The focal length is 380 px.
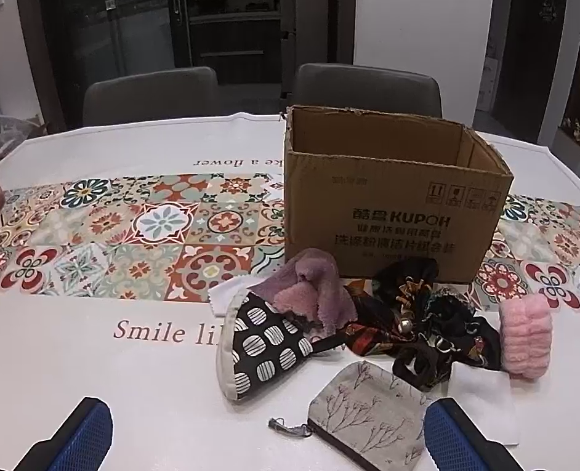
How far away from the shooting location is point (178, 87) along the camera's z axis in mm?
882

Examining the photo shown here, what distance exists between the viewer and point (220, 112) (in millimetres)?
908

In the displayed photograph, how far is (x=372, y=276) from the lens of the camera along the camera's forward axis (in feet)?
1.418

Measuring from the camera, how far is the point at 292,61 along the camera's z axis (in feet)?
5.825

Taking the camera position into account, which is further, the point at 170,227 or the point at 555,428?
the point at 170,227

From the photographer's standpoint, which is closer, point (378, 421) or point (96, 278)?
point (378, 421)

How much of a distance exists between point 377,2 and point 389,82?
778 millimetres

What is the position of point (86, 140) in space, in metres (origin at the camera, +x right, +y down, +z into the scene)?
(-0.495, -0.254, 0.825)

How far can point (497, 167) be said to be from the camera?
1.233 feet

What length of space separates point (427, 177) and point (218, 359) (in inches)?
10.25

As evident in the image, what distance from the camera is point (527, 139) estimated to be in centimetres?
279.3

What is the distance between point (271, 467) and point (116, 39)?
1.960 meters

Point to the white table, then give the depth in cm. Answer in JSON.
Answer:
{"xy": [26, 399], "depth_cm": 29.4}

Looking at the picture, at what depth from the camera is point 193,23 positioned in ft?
10.132

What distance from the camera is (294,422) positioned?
297 mm

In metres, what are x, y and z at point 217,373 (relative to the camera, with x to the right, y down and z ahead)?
(-0.065, 0.123, 0.320)

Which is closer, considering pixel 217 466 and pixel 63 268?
pixel 217 466

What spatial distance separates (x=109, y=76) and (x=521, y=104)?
128.87 inches
